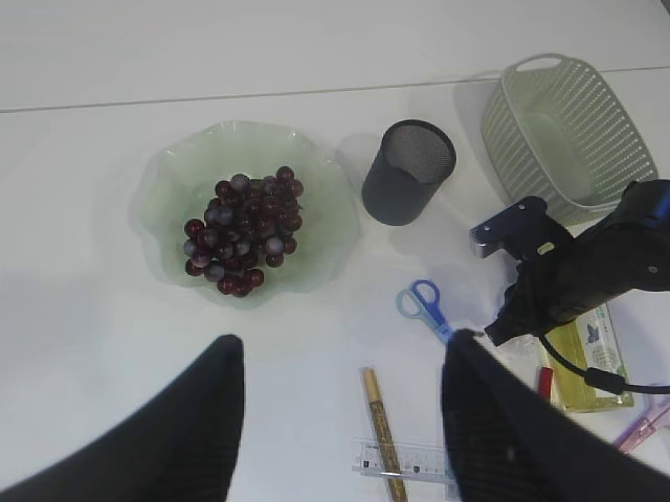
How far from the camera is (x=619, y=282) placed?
1.259 feet

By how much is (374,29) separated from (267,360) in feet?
1.657

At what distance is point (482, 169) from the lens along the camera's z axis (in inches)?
27.17

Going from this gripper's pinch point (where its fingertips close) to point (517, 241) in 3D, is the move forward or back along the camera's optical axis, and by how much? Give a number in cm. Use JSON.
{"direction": "forward", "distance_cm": 35.1}

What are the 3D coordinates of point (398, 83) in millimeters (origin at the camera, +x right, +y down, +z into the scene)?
(88, -212, 728)

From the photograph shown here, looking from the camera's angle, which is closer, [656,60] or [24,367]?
[24,367]

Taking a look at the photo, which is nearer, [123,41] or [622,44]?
[123,41]

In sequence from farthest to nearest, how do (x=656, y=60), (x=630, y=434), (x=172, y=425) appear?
(x=656, y=60) → (x=630, y=434) → (x=172, y=425)

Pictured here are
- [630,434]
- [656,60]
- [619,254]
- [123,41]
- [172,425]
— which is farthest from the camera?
[656,60]

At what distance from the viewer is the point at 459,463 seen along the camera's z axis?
0.108 meters

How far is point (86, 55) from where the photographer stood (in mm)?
651

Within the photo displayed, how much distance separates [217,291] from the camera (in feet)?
1.816

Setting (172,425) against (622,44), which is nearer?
(172,425)

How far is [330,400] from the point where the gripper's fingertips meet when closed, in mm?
430

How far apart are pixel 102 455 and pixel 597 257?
39.6 centimetres

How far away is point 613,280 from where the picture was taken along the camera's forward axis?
38.6 centimetres

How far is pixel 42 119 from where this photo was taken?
603mm

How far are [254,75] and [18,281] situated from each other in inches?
14.69

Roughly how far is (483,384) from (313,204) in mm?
507

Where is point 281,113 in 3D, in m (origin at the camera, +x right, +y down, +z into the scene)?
(-0.071, -0.156, 0.669)

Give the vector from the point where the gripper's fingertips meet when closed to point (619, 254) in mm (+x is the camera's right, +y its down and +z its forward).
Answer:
(203, -16, 255)

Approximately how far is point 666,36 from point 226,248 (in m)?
0.842

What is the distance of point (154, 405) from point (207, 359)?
17 mm

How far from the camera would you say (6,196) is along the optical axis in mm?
557

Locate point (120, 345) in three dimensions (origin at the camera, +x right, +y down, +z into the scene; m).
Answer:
(-0.213, 0.111, 0.514)

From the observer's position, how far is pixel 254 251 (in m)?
0.520

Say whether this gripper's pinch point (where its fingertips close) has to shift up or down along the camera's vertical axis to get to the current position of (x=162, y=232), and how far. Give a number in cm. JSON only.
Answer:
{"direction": "up", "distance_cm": 3.3}
